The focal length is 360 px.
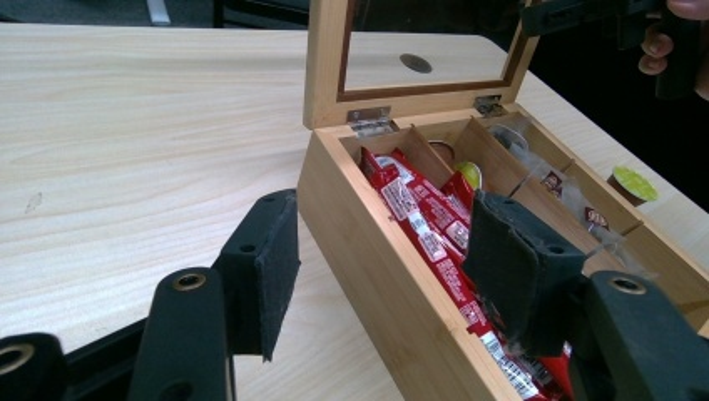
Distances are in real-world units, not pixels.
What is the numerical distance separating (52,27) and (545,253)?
1.481ft

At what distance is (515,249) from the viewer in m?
0.079

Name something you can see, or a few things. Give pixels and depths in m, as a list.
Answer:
- box wall (377, 333): 0.225 m
- packets (427, 226): 0.208 m

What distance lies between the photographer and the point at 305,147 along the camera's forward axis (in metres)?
0.333

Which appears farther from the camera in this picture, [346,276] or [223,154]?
[223,154]

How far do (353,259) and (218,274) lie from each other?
164 millimetres

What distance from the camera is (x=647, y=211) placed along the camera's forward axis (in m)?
0.441

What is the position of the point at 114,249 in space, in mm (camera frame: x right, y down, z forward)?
(-148, 30, 222)

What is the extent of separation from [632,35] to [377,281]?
270mm

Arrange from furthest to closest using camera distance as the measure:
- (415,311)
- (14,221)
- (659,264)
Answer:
(659,264), (14,221), (415,311)

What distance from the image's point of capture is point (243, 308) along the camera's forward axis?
75mm

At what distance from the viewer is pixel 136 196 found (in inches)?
9.85

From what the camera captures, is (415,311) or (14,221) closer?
(415,311)

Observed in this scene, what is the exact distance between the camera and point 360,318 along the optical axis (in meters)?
0.238

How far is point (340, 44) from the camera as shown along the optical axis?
8.64 inches

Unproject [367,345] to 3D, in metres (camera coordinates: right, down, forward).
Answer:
(0.008, 0.092, 0.231)

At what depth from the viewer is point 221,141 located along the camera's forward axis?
1.008ft

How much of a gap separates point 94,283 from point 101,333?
0.102ft
